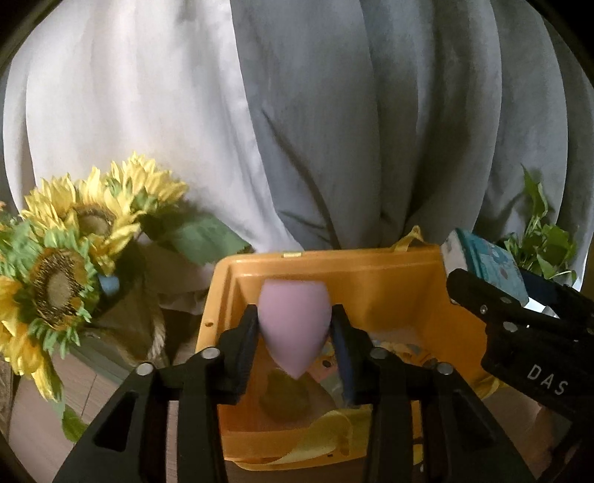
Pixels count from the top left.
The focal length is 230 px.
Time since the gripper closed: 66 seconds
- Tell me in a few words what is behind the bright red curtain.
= The curtain is grey and white, not red.
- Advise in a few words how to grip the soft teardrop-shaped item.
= Gently, without squashing it.
- How far back from the lens is the lilac sponge at pixel column 294, row 327? I need it in millimeters. No need to be exact.
= 96
- What's the z-distance of the spot at pixel column 295, row 124 from the camera? I need it in millimeters. No need to be exact.
= 226
- closest to cam between the yellow strip at pixel column 327, row 435 and the orange bin at pixel column 371, row 275?
= yellow strip
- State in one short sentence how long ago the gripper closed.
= The gripper closed 66 seconds ago.
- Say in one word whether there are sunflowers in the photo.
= Yes
